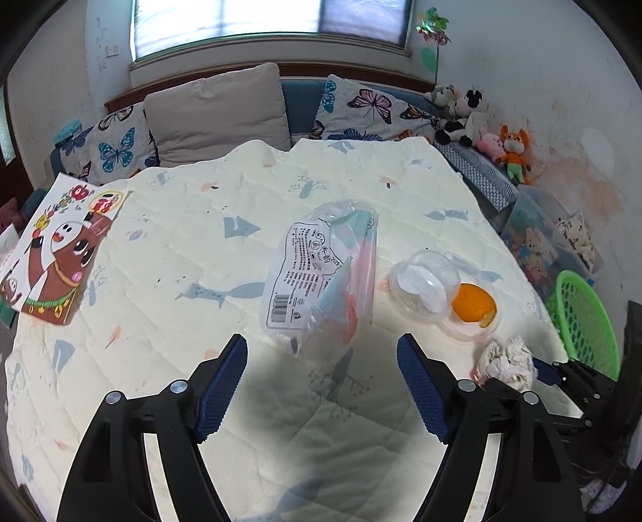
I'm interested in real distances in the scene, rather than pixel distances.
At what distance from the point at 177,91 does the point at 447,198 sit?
104.3 centimetres

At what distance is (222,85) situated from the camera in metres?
0.706

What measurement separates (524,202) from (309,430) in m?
0.937

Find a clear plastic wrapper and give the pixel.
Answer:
(321, 273)

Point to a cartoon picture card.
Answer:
[56, 249]

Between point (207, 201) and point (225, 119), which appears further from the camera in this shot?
point (225, 119)

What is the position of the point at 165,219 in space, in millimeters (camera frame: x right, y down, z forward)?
(-208, -73, 279)

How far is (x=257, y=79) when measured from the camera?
0.725 meters

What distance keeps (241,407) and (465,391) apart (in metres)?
0.156

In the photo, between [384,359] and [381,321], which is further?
[381,321]

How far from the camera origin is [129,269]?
0.227 m

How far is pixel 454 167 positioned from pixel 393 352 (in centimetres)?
115.7

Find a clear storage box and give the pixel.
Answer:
(554, 241)

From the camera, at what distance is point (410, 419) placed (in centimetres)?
16.1

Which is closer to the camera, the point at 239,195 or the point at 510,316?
the point at 510,316

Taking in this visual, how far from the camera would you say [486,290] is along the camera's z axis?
0.249 meters

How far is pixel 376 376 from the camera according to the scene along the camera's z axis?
18.4cm

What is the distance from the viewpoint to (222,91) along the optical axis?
715 mm

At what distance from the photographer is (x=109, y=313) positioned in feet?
0.628

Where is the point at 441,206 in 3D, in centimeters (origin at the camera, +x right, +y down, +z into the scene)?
(18.8, -10.3, 34.2)
